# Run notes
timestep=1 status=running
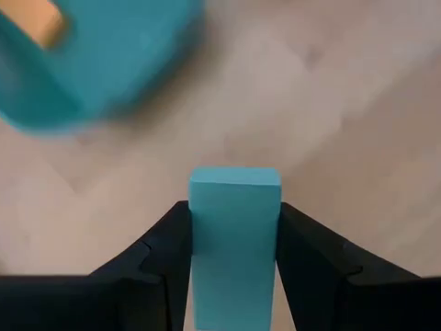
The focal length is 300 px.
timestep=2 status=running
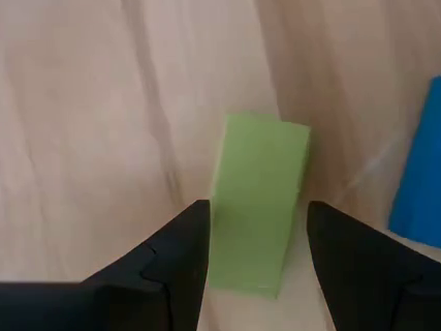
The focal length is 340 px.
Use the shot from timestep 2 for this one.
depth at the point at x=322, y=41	11.9 cm
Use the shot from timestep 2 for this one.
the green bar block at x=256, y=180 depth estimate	11.1 cm
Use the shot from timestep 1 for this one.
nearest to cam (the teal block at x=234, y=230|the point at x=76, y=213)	the teal block at x=234, y=230
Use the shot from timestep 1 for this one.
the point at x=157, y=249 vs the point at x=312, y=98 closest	the point at x=157, y=249
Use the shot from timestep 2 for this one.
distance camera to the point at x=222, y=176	11.1 cm
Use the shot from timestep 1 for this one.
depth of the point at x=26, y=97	18.4 cm
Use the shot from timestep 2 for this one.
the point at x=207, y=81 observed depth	12.1 cm
